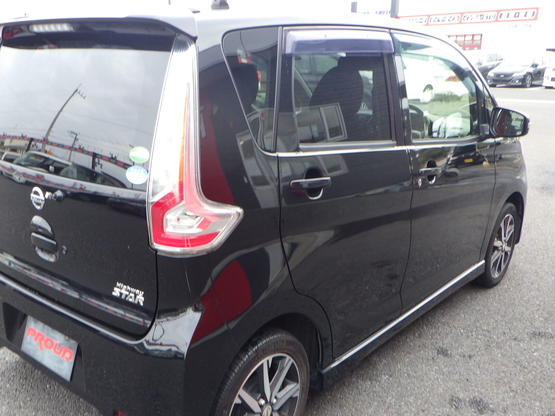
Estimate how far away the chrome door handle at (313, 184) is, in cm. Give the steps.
Edges: (290, 185), (331, 182)
True span ≈ 13.2 cm
Apparent span = √((331 - 290)² + (185 - 182)²) = 41 px
Focal length ≈ 570 px
Depth = focal length × true span / apparent span = 570 × 13.2 / 41 = 183.5 cm
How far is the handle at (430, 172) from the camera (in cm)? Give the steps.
Edges: (419, 172), (441, 171)
True span ≈ 9.9 cm
Apparent span = √((441 - 419)² + (172 - 171)²) = 22 px
Depth = focal length × true span / apparent span = 570 × 9.9 / 22 = 256.5 cm
